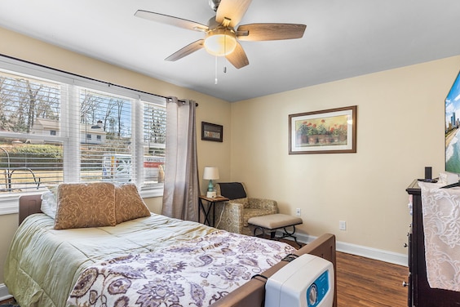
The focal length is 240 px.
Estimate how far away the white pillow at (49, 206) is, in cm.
217.8
